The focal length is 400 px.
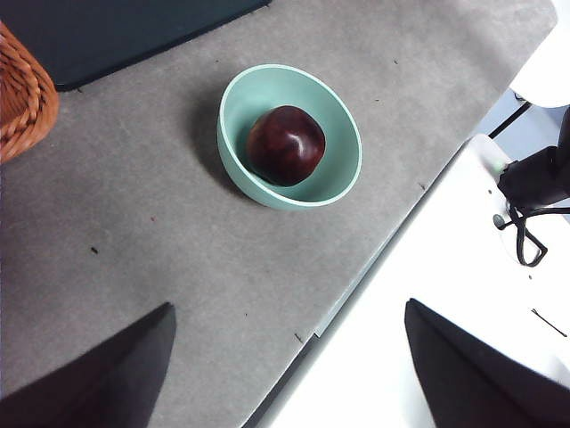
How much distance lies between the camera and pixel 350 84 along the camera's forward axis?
1.428 feet

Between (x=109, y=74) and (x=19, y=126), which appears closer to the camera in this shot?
(x=19, y=126)

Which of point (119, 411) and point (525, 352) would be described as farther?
point (525, 352)

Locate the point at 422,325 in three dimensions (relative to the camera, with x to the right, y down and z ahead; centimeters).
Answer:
(3.4, 2.9, 10.5)

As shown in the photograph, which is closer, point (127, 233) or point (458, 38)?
point (127, 233)

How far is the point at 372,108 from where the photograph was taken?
438mm

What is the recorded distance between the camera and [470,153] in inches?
19.17

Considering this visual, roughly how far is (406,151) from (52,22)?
34.0cm

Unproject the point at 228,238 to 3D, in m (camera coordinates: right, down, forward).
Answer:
(-0.049, 0.019, 0.313)

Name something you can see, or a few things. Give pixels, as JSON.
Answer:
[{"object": "bowl", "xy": [237, 153]}]

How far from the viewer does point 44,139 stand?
0.276 metres

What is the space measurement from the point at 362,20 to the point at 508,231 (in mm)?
299

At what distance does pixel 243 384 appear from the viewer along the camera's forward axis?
0.282 metres

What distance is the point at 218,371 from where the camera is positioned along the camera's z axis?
278 millimetres

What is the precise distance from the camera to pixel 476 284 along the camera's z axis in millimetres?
417

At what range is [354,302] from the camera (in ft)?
1.128

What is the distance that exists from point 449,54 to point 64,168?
0.485 metres

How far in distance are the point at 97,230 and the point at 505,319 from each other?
391 mm
